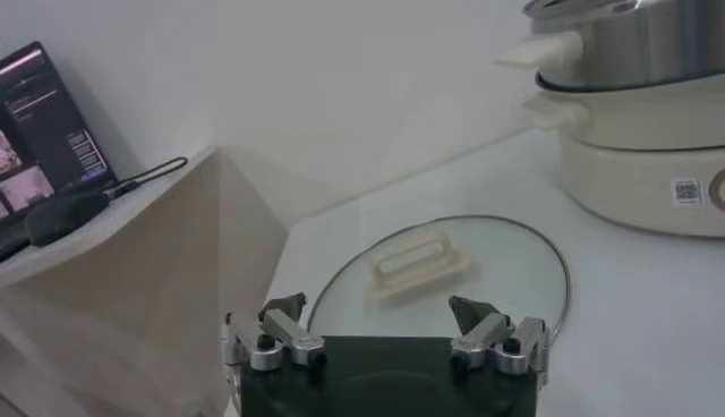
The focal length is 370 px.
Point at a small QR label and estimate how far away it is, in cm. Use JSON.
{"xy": [685, 187], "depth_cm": 29.6}
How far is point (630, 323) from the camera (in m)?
0.286
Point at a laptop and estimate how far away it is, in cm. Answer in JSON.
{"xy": [53, 162], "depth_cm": 63.8}
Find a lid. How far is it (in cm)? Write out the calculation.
Pixel: (482, 258)
Edges: (334, 277), (569, 277)
Size in the image = 569 - 334 = 235 px
Physical size ≈ 27.5 cm
Depth = focal length × physical size / size in the image = 370 × 27.5 / 235 = 43.3 cm
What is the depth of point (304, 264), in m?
0.563
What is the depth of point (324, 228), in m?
0.648
